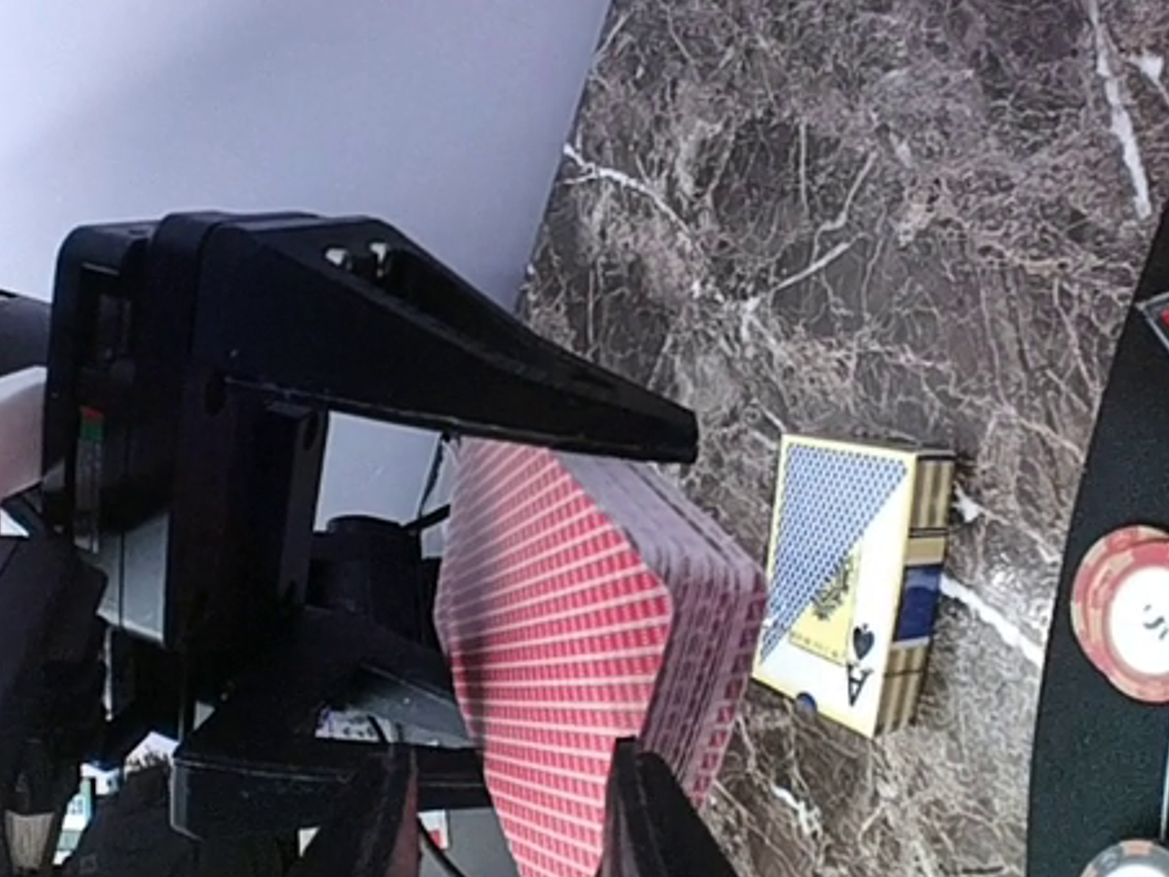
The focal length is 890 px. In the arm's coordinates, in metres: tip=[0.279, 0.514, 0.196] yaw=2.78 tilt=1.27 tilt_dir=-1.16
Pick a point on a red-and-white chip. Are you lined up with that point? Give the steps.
Red-and-white chip: at (1149, 611)
Spot straight below the gripper: (512, 790)
Offset right in the image ≈ -0.010 m (measured parallel to the ground, though from here the point appears right of the landing spot)
Offset up in the image ≈ 0.009 m
Image right, in the arm's axes = (cos(yaw), sin(yaw)) = (cos(2.78), sin(2.78)) = (-0.935, 0.354)
Image up, in the arm's axes = (-sin(yaw), cos(yaw)) = (-0.354, -0.935)
Move = offset right × image right + offset up × image up = -0.010 × (-0.935, 0.354) + 0.009 × (-0.354, -0.935) = (0.006, -0.012) m
New position = tip + move = (0.279, 0.514) + (0.006, -0.012) = (0.285, 0.502) m
Length of the move = √(0.006² + (-0.012)²) = 0.013 m
Lined up (within 0.02 m)? 0.013 < 0.02, so yes
